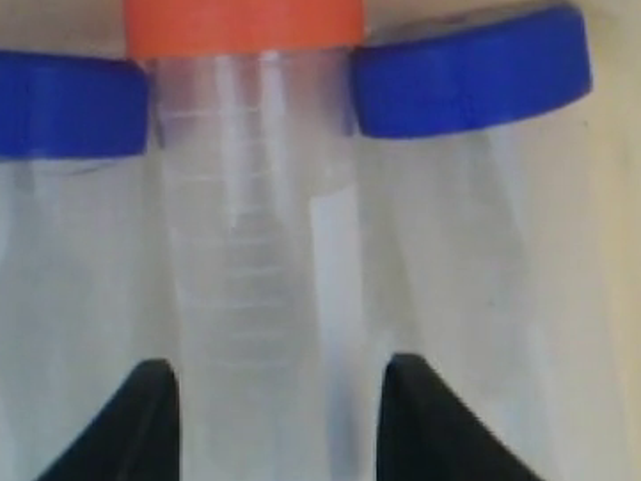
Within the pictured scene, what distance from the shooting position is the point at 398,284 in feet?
0.50

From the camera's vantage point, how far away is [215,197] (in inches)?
5.47

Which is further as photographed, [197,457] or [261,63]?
[197,457]

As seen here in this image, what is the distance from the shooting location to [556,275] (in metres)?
0.15

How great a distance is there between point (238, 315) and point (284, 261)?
0.01 m

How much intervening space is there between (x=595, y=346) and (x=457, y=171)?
3.9 cm

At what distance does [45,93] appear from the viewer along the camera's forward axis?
0.380 ft

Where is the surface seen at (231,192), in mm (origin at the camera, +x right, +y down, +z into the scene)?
(-14, -8, 138)

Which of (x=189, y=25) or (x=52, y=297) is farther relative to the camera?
(x=52, y=297)

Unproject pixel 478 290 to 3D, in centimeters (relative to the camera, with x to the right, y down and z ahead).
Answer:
(2.7, 0.8, 15.3)

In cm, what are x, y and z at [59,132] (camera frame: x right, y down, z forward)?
(-3.6, -1.5, 11.9)

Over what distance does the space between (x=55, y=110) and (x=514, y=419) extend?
3.70 inches

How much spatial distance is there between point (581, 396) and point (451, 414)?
0.200 feet

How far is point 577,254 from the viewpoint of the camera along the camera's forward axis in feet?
0.49

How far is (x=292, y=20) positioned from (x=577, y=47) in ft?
0.13

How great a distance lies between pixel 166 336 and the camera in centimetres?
15.3

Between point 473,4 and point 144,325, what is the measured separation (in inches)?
3.02

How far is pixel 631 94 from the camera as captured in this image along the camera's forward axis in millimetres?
129

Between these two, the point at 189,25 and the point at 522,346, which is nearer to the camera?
the point at 189,25

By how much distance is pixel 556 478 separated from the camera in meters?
0.15

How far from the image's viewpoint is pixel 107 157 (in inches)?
4.97
